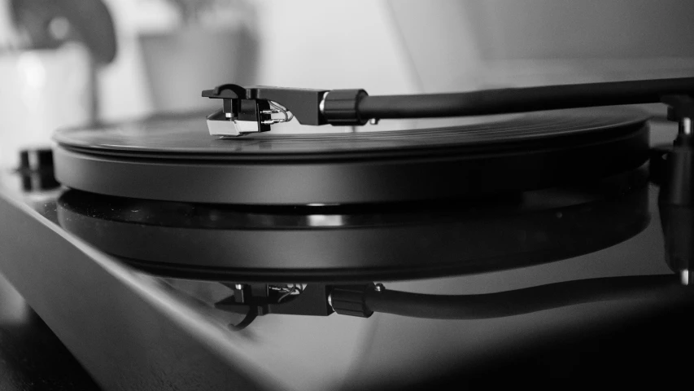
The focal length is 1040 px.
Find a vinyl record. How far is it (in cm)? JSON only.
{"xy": [351, 160], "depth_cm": 49.5}
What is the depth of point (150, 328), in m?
0.42
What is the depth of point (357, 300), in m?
0.43
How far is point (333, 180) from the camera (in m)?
0.49
